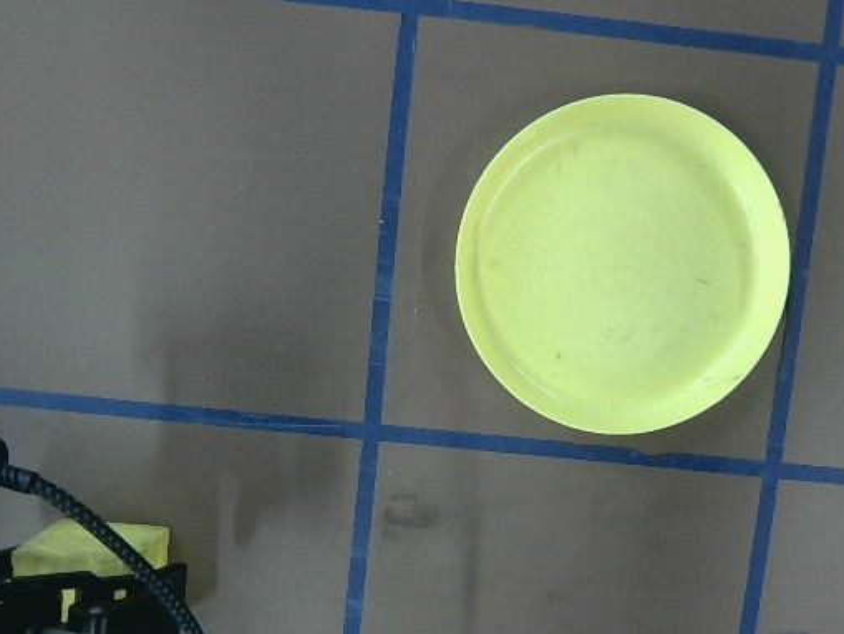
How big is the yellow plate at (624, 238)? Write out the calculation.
Actual size: about 18.6 cm
Opposite edges: (622, 95), (622, 434)
Size in the image = 434 - 95 = 339 px
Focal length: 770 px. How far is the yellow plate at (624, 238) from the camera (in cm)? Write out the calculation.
Distance = focal length * actual size / size in the image = 770 * 18.6 / 339 = 42.2 cm
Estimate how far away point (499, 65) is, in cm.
42.4
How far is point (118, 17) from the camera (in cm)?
41.5
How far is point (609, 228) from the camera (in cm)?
43.3
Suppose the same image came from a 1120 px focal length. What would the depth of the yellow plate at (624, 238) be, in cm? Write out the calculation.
Distance = focal length * actual size / size in the image = 1120 * 18.6 / 339 = 61.5 cm
